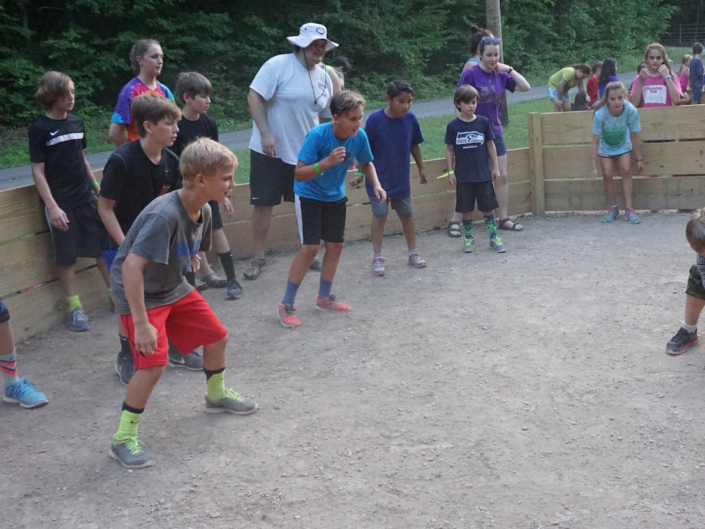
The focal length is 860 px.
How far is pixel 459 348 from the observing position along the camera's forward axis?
5.90 metres

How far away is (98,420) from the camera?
5.19m

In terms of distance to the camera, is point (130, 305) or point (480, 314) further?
point (480, 314)

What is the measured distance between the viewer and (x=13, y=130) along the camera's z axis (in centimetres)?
1836

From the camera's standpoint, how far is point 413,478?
4096mm

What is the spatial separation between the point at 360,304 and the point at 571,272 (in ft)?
6.39

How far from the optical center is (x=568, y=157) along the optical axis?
9919 mm

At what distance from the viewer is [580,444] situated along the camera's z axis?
4.27 m

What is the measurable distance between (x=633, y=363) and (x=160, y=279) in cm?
290

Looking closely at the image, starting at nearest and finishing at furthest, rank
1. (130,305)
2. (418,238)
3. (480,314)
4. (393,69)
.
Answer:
(130,305)
(480,314)
(418,238)
(393,69)

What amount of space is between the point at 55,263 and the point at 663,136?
644 cm

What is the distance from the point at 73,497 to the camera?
4.25m

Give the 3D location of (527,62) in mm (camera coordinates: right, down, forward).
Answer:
(5769, -6640, 28036)

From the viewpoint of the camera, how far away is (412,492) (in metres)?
3.96

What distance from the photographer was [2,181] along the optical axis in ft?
46.2

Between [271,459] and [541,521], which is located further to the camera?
[271,459]

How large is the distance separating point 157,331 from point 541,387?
222 centimetres

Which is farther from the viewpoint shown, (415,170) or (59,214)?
(415,170)

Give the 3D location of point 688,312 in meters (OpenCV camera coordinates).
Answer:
(2.13, 0.31, 5.27)

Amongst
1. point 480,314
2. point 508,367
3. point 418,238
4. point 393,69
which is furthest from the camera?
point 393,69

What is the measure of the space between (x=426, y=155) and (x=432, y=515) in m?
9.88

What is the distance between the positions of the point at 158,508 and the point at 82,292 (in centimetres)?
382

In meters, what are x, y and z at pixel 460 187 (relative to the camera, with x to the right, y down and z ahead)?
(1.10, -0.77, 8.60)
